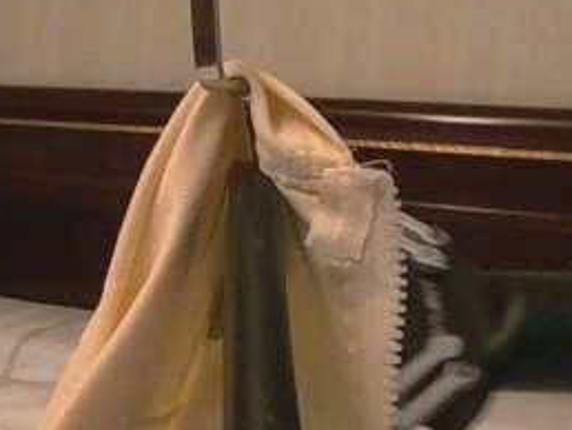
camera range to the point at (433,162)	1.806 m
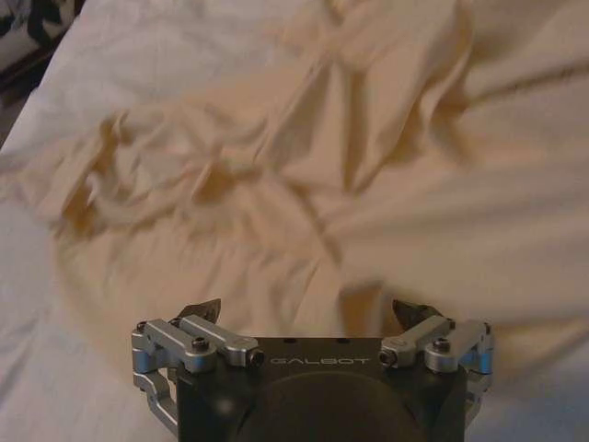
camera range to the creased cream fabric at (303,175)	0.291 m
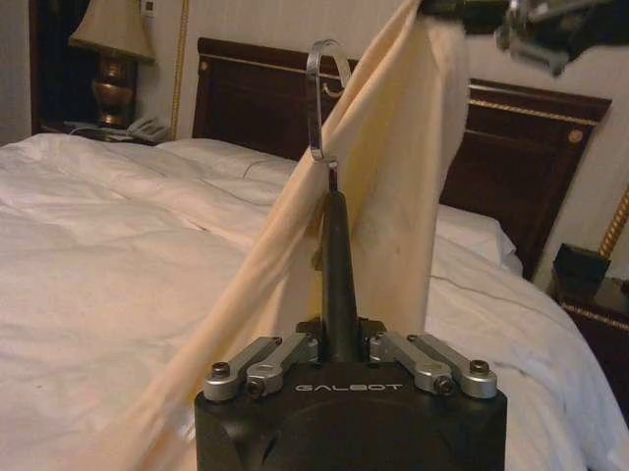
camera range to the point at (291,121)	2.004 m
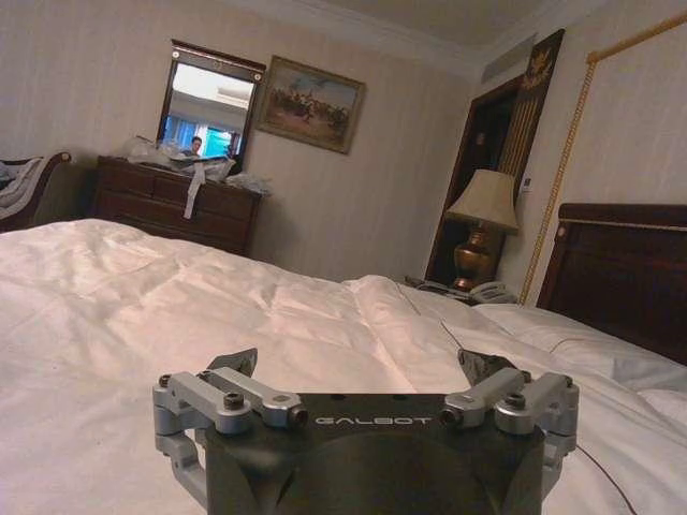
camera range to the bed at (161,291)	0.986 m
